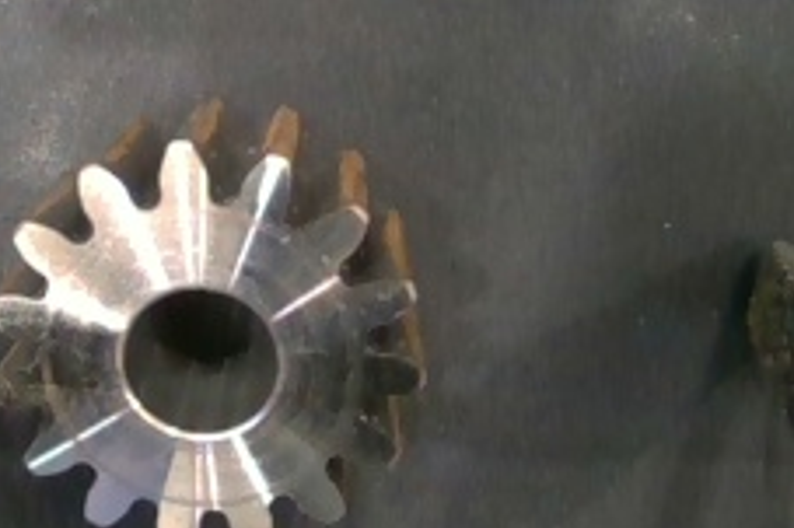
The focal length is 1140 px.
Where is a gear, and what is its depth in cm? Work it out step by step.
Pixel: (218, 358)
Edges: (42, 431), (400, 247)
Apparent size = sqrt((400 - 42)**2 + (431 - 247)**2) = 403 px
Real size ~ 4.1 cm
Distance from the camera = focal length * real size / apparent size = 1140 * 4.1 / 403 = 11.6 cm
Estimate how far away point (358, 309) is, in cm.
11.2
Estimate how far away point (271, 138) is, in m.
0.117
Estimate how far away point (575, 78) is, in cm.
11.9
